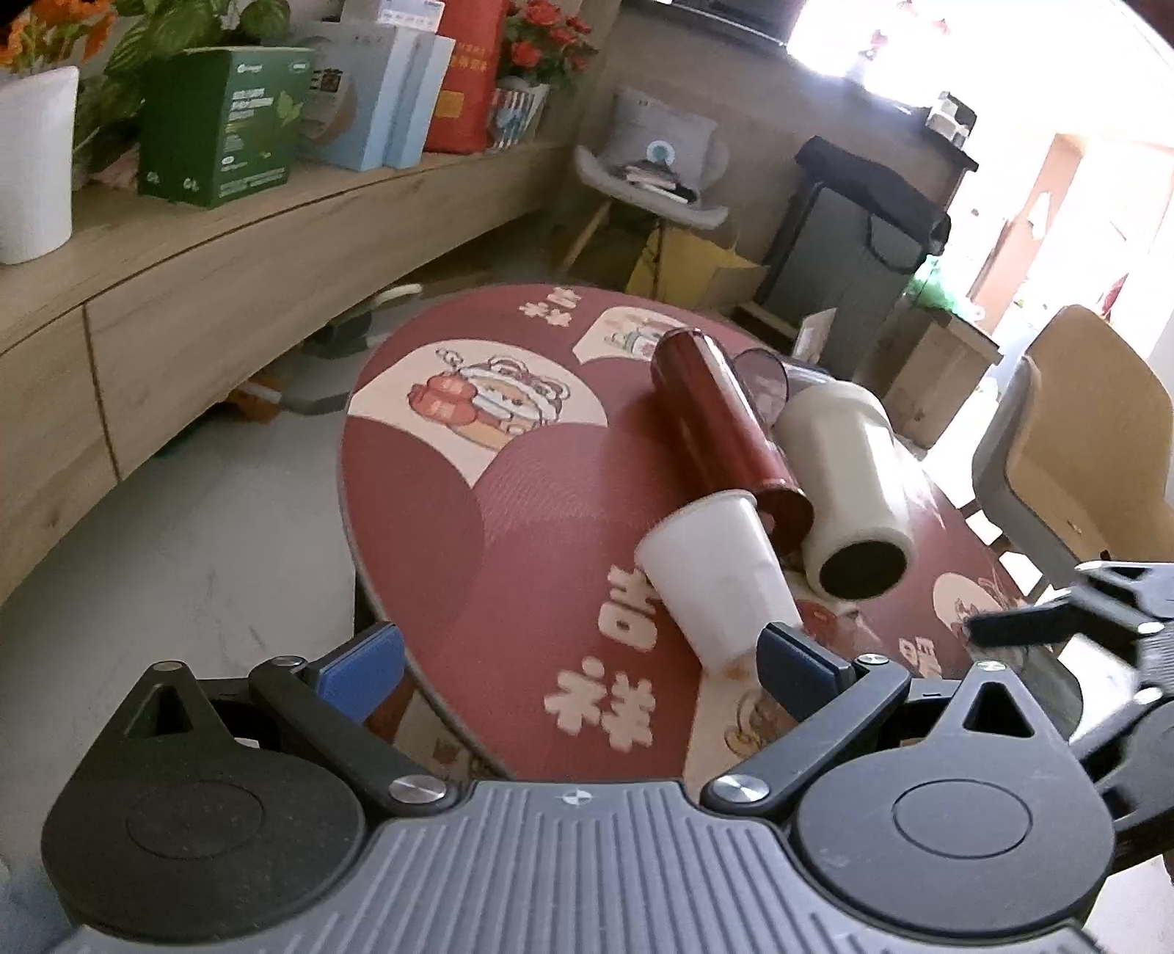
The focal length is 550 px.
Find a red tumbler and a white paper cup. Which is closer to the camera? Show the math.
Red tumbler: at (706, 405), depth ≈ 32.1 cm
White paper cup: at (711, 564), depth ≈ 21.9 cm
Depths: 21.9 < 32.1
Answer: white paper cup
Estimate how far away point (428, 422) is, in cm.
30.0
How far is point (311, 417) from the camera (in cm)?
89.8
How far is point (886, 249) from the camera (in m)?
1.371
